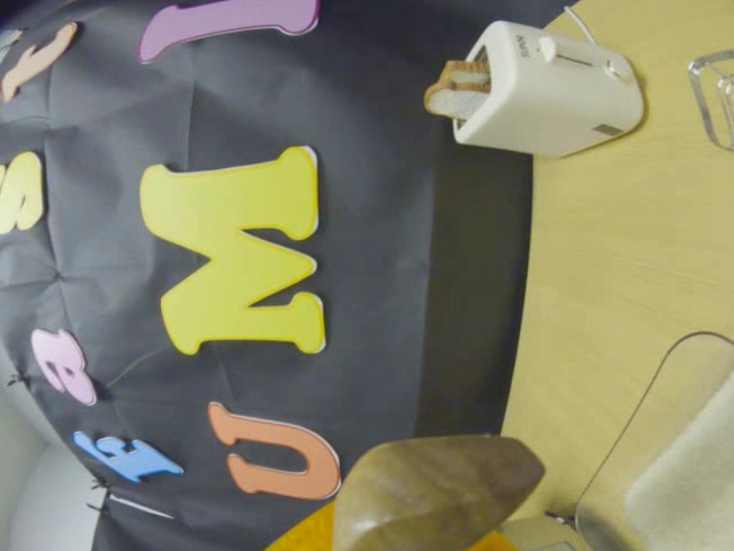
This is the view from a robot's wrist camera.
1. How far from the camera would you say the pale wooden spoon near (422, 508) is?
59 millimeters
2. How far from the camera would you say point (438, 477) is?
66 millimeters
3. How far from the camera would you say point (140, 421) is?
627 millimeters
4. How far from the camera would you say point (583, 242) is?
443 millimeters
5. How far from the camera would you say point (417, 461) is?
71 millimeters
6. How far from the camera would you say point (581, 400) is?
419 millimeters
